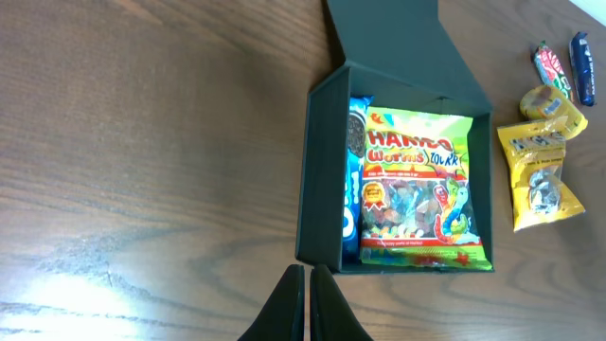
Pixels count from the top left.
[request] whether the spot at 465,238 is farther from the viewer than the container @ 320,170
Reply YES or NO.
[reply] YES
